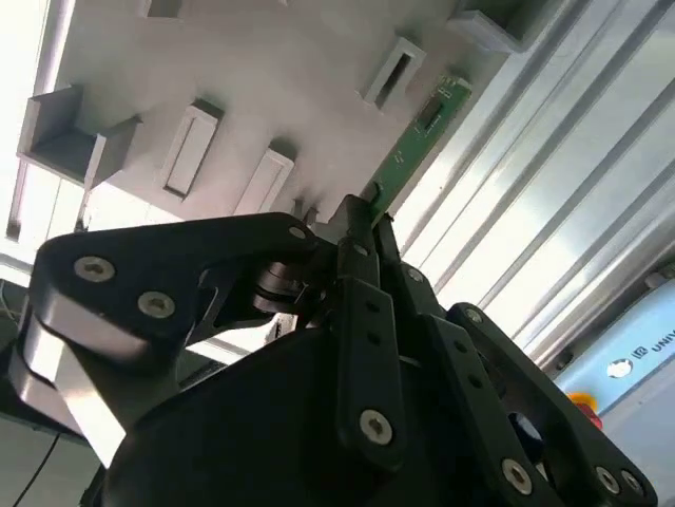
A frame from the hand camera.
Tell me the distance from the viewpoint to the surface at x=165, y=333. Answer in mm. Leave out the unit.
69

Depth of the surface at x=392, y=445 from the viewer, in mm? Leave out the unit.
63

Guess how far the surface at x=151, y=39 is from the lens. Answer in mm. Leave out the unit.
216

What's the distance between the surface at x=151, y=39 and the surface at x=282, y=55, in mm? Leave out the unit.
68

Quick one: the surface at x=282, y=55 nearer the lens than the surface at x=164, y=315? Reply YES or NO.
NO

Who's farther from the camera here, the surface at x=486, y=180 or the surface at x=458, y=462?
surface at x=486, y=180

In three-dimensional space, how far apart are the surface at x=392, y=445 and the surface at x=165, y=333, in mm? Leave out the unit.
41

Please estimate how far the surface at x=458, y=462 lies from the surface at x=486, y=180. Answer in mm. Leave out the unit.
222

